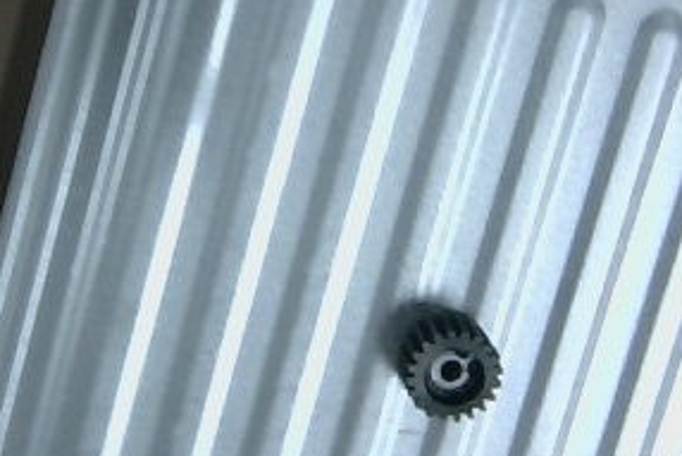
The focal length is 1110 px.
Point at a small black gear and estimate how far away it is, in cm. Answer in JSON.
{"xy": [447, 359], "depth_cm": 24.4}
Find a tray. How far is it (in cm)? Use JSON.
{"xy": [385, 56], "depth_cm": 24.5}
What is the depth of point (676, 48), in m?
0.248
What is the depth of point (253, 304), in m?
0.250
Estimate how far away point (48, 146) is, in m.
0.241
